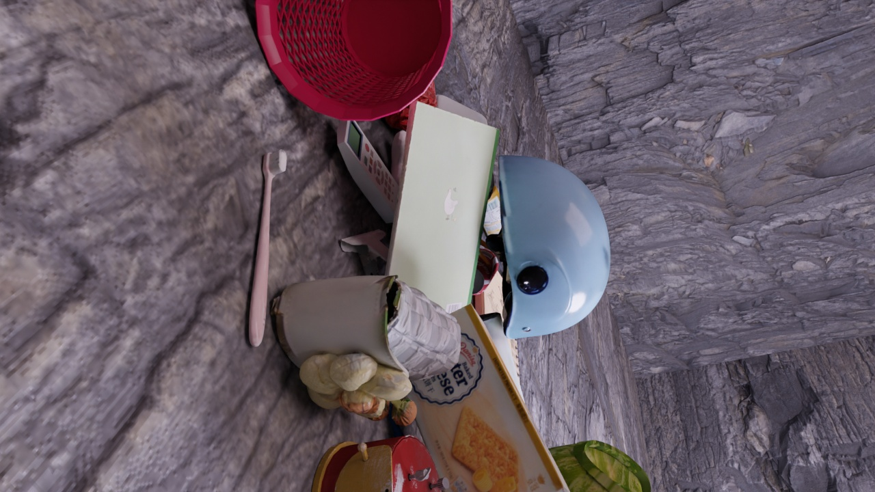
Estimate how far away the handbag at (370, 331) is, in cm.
54.5
